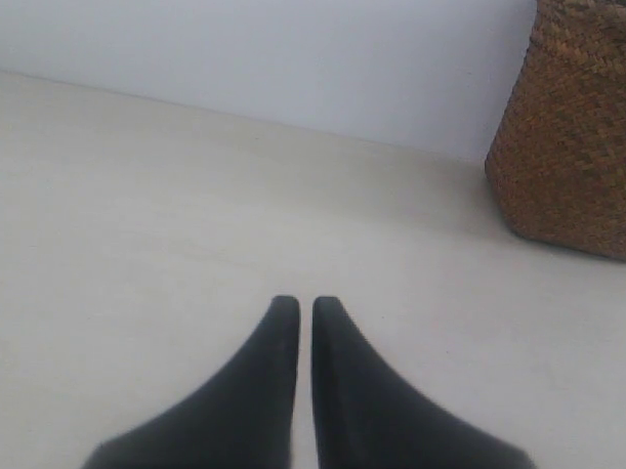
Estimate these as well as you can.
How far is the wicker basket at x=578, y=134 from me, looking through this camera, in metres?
Somewhere near 0.459 metres.
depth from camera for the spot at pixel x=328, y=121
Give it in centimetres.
67.8 centimetres from the camera.
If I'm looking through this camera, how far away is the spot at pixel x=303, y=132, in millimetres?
Around 674 millimetres.
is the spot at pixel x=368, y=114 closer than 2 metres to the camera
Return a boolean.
True
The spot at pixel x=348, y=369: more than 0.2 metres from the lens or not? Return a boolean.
False
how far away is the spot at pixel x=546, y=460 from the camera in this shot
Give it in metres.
Depth: 0.323 metres.
